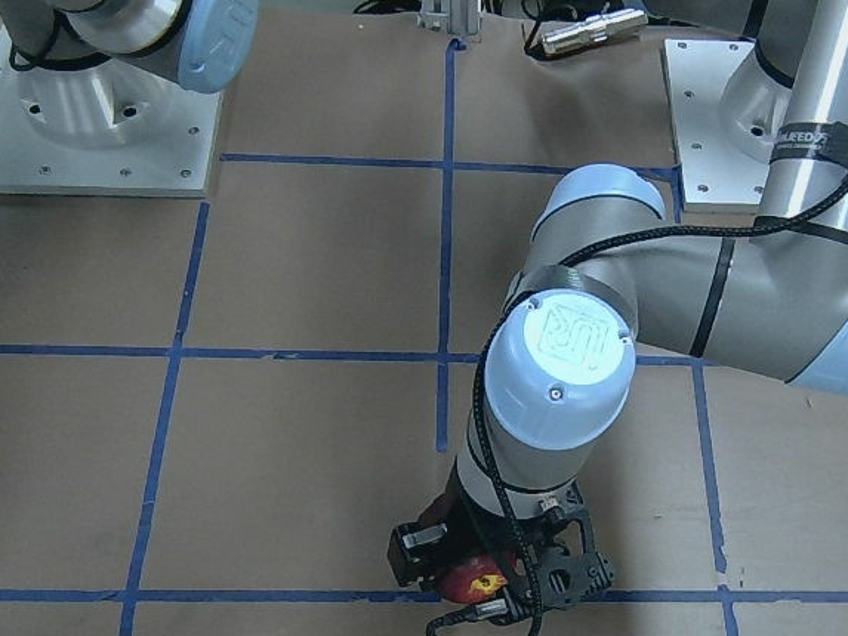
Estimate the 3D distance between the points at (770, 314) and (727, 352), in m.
0.034
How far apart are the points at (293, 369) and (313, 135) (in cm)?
29.8
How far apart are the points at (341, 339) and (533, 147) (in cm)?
31.5
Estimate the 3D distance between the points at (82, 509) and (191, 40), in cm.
40.9
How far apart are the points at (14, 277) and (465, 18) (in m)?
0.564
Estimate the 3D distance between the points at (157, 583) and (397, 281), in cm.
36.5
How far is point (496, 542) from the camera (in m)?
0.654
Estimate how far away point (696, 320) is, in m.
0.599
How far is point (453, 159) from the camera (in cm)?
109.6
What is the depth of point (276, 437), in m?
0.922
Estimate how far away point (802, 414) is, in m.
0.956
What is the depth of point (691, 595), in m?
0.864
